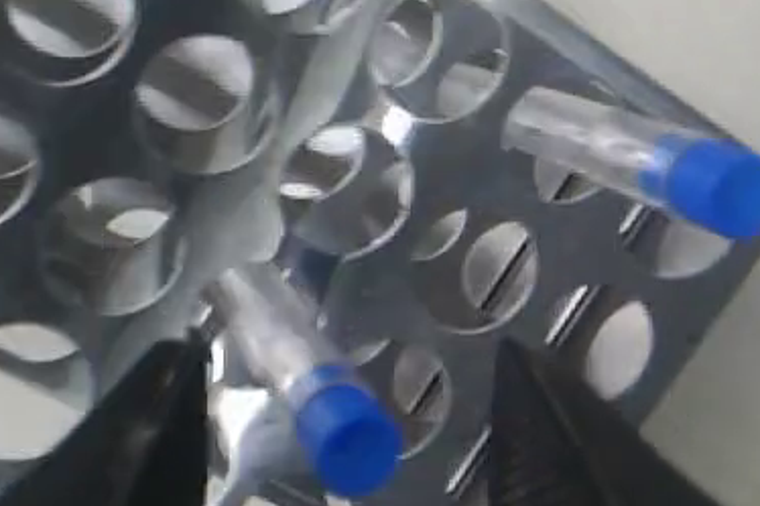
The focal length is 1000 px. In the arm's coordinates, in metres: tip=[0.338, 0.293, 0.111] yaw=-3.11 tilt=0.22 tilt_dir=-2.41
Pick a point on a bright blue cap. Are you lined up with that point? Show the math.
Bright blue cap: pixel (350, 439)
Where the gripper would land: (319, 317)
Error right in the image ≈ 0.001 m
Error up in the image ≈ -0.008 m
Image right, in the arm's axes = (cos(yaw), sin(yaw)) = (cos(-3.11), sin(-3.11)) = (-1.000, -0.032)
Image up, in the arm's axes = (-sin(yaw), cos(yaw)) = (0.032, -1.000)
Move = error right × image right + error up × image up = 0.001 × (-1.000, -0.032) + (-0.008) × (0.032, -1.000) = (-0.001, 0.008) m
New position = tip + move = (0.338, 0.293) + (-0.001, 0.008) = (0.337, 0.301) m
Length of the move = √((-0.001)² + 0.008²) = 0.008 m
Lined up (within 0.02 m)? 0.008 < 0.02, so yes
